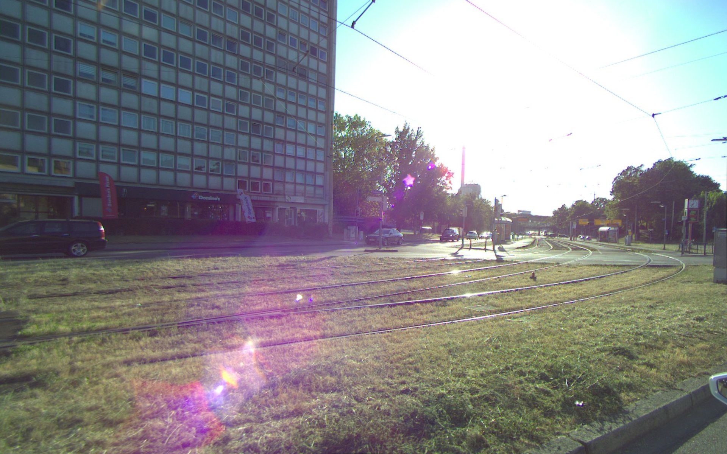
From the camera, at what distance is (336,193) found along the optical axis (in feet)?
190

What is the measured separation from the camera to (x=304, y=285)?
8347mm

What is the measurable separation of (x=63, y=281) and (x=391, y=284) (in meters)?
6.98

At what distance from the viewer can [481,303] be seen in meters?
7.13

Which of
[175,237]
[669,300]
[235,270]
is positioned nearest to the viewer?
[669,300]

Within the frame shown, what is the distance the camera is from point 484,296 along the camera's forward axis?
26.2ft

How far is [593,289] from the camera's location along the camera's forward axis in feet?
30.6

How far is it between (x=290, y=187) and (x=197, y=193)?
10.8 m

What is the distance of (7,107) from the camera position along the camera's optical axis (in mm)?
25788

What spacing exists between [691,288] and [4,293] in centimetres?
1472

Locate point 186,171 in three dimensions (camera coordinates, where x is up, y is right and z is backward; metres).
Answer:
(5.18, -16.64, -34.49)

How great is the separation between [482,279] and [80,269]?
33.4 feet

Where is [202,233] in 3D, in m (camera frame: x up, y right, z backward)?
(-0.25, -11.96, -27.13)

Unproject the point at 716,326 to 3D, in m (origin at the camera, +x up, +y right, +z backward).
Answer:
(-1.36, 5.14, -5.46)

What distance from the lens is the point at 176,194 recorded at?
33740 millimetres

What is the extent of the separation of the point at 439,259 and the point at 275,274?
26.2 feet

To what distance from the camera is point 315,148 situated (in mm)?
45538

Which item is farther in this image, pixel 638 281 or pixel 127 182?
pixel 127 182

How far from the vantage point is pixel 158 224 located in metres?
25.8

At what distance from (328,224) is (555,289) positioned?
89.7ft

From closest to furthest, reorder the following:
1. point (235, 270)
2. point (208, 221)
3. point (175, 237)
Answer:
1. point (235, 270)
2. point (175, 237)
3. point (208, 221)

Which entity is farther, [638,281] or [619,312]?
[638,281]
